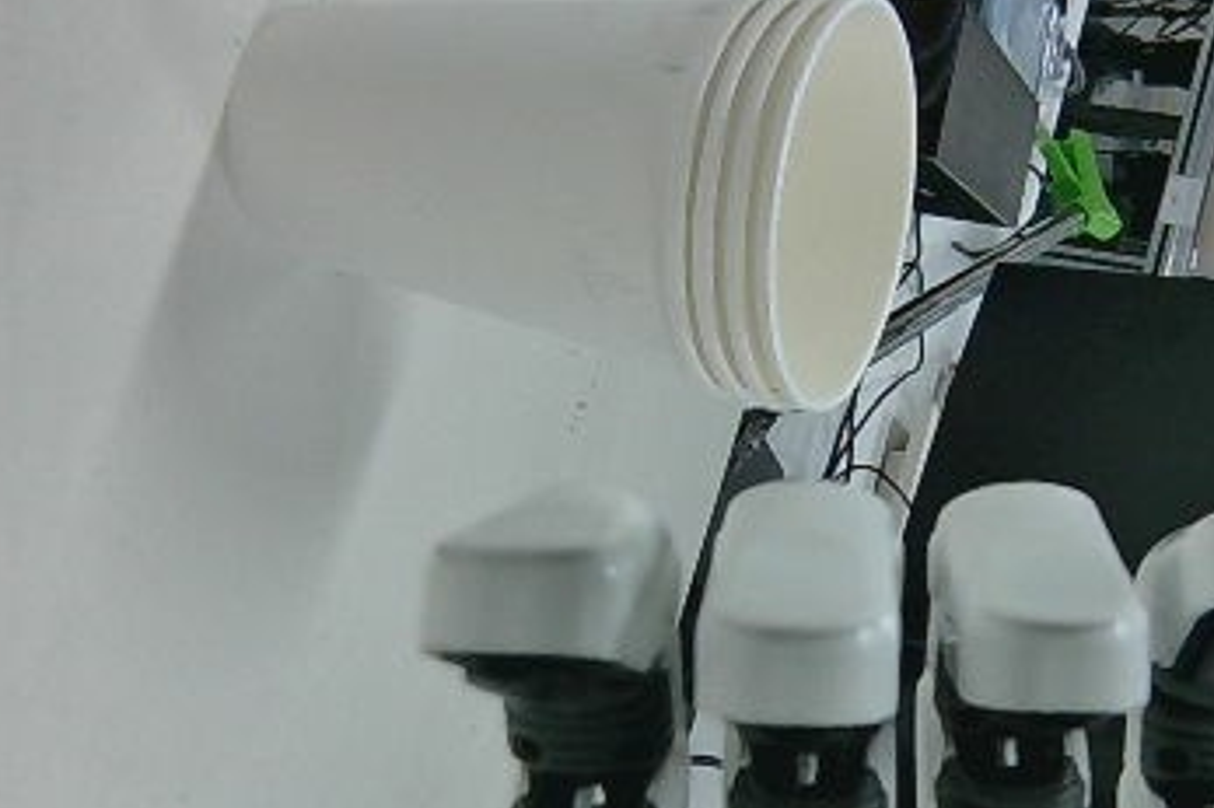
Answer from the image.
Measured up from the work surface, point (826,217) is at 11.3 centimeters.
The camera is 22.7 centimeters above the work surface.
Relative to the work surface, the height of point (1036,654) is 20.0 centimeters.
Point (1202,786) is 21.6 centimeters above the work surface.
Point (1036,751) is 20.1 centimeters above the work surface.
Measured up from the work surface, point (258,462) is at 0.0 centimeters.
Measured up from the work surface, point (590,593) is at 17.0 centimeters.
